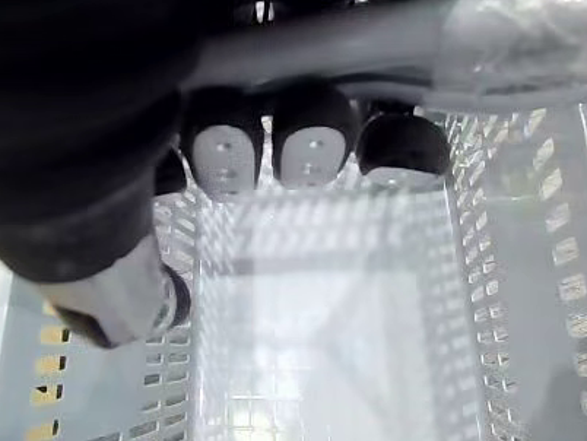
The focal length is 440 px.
Compare the depth of pixel 292,174 and pixel 456,321. Which is farther? Return JSON.
=> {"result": "pixel 456,321"}
What's the distance to pixel 192,211 from the camera position (m)? Return JSON.
=> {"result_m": 0.359}
For pixel 469,196 and pixel 552,70, how much farther from the camera is the first (m)? Return JSON.
=> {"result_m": 0.242}
Tell me the distance from the viewpoint to pixel 311,381. Report lengths in m. Return JSON.
=> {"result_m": 0.338}
Camera-to-pixel 282,292 range (m)? Return JSON.
=> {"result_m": 0.356}
Could you work out the distance between pixel 552,70 and pixel 292,174 (m)? Return JSON.
=> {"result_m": 0.048}
How far do you reckon pixel 192,211 is from pixel 456,321 (m)? Return JSON.
=> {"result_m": 0.214}
